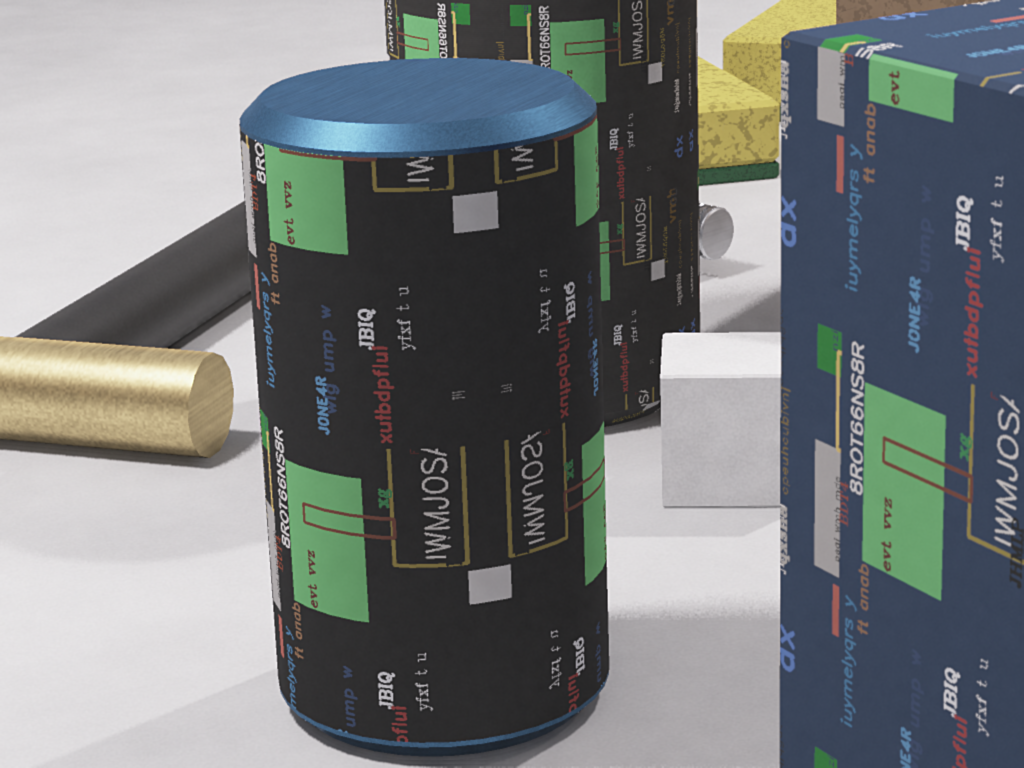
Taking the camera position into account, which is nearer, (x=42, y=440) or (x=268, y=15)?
(x=42, y=440)

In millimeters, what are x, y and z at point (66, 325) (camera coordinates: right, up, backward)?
(-118, 16, -652)

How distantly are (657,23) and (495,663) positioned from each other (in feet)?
0.685

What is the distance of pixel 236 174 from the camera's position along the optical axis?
0.911m

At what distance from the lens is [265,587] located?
0.544 metres

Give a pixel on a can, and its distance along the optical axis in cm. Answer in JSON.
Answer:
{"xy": [430, 398], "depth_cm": 43.7}

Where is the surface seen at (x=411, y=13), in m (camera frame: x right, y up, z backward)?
(-0.025, 0.092, -0.609)

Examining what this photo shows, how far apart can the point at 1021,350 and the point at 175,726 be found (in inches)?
10.15

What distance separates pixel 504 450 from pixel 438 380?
0.062 feet

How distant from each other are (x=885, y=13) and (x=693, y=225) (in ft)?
0.252

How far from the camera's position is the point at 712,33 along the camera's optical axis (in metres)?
1.142

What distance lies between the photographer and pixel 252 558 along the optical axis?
1.837 ft

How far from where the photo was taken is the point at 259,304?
1.483ft

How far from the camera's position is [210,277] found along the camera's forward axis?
71.6 centimetres

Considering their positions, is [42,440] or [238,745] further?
[42,440]

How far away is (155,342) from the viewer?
2.248ft

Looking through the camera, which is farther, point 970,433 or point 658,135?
point 658,135

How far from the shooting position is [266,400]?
0.458 meters
